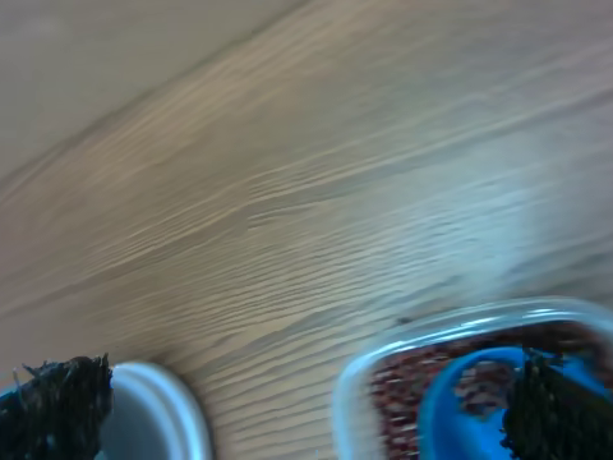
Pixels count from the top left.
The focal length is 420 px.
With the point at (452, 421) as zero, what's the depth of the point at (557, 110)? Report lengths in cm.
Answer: 3.9 centimetres.
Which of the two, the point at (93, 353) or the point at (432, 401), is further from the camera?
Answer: The point at (93, 353).
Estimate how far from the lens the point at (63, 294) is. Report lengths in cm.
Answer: 44.4 centimetres.
